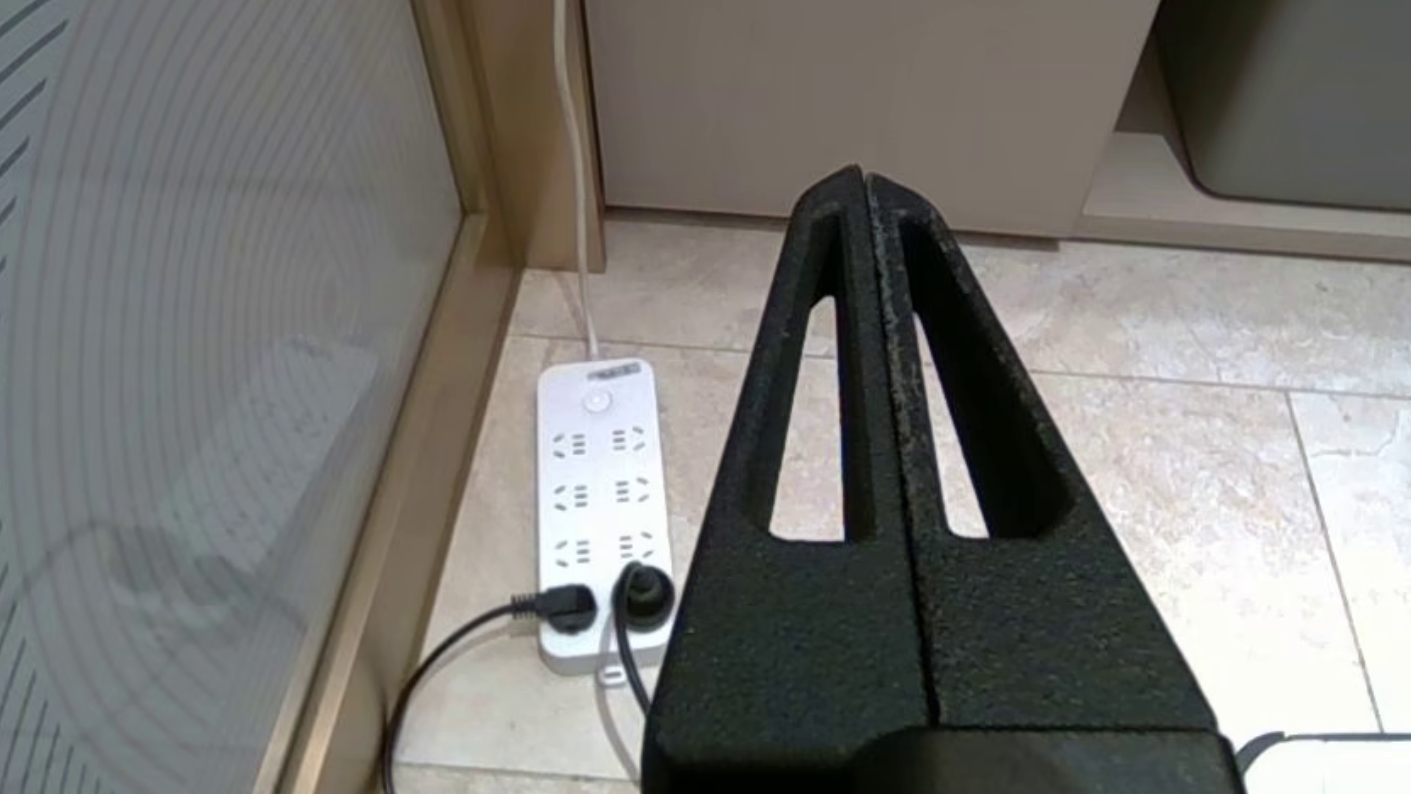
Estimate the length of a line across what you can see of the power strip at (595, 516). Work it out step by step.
Physical size ~ 8.8 cm
Opposite edges: (538, 517), (667, 515)
Size in the image = sqrt((667 - 538)**2 + (517 - 515)**2) = 129 px
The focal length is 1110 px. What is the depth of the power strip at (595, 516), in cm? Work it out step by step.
Distance from the camera = focal length * physical size / size in the image = 1110 * 8.8 / 129 = 75.7 cm
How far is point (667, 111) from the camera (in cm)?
87.9
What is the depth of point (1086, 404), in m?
0.861
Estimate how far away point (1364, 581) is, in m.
0.776
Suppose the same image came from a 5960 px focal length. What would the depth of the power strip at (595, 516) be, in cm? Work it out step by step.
Distance from the camera = focal length * physical size / size in the image = 5960 * 8.8 / 129 = 406.6 cm
